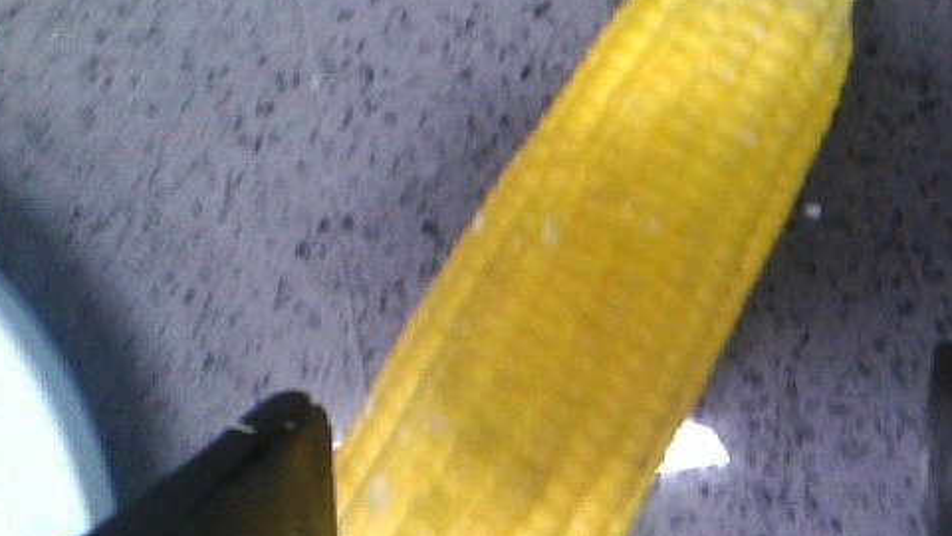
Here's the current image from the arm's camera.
Prompt: the cob less than 80 mm from the end effector fingertips
(Y/N)
Response: Y

